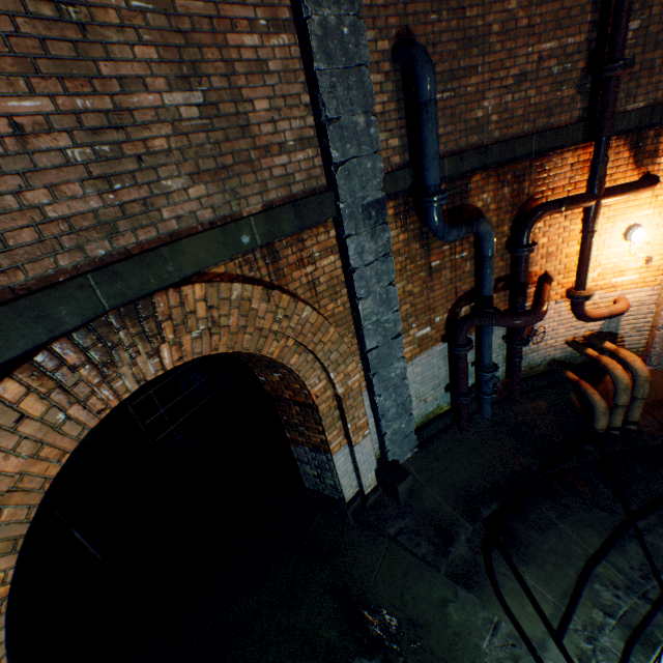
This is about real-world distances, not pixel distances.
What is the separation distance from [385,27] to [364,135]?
44.5 inches

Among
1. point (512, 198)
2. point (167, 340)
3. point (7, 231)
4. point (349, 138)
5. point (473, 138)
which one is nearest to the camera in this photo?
point (7, 231)

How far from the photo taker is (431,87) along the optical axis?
342 cm

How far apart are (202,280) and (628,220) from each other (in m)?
6.42

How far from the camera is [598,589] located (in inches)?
160

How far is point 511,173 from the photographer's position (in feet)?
15.5

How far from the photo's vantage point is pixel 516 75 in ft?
13.8

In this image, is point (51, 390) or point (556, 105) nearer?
point (51, 390)

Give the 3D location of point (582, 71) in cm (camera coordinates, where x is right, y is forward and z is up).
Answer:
(328, 433, 339)

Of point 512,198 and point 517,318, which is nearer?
point 517,318

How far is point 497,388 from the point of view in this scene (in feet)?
18.1

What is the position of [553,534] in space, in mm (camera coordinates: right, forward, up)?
(3137, 4680, -2859)

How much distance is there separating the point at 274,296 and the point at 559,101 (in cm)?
468

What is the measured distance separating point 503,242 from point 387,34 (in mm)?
3194

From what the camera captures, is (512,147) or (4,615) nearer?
(4,615)

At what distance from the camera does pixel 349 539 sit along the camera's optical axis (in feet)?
17.2

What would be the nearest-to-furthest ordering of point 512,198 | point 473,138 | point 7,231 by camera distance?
point 7,231 → point 473,138 → point 512,198

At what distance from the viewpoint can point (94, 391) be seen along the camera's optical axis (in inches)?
91.4

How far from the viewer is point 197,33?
2521 mm

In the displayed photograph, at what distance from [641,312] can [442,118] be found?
16.9ft

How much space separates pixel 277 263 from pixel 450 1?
3476 mm

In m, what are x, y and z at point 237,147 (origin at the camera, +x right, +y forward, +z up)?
(-0.82, 2.91, 1.62)

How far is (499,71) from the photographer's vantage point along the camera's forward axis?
4.12m
